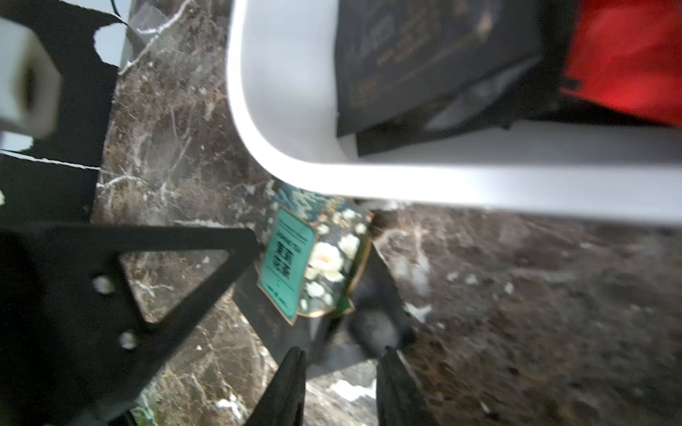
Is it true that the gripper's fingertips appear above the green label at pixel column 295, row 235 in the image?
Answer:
No.
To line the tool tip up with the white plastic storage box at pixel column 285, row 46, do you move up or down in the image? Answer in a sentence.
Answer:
In the camera picture, the vertical way to aim at the white plastic storage box is up.
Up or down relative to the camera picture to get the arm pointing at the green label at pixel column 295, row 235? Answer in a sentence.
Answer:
In the gripper's camera frame, the direction toward the green label is up.
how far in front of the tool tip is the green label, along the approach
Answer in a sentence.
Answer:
Measured along the approach axis, the fingertips are short of the green label by 4.2 cm.
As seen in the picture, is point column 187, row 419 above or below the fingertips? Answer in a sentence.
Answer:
Point column 187, row 419 appears below the fingertips in the picture.
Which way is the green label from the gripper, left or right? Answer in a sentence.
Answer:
The side of the gripper that the green label is on is the left.
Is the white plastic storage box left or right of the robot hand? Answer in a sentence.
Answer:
To grasp the white plastic storage box, the jaws have to slide left.
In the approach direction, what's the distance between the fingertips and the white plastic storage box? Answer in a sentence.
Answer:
The forward distance from the fingertips along the gripper's pointing direction to the white plastic storage box is 4.4 cm.
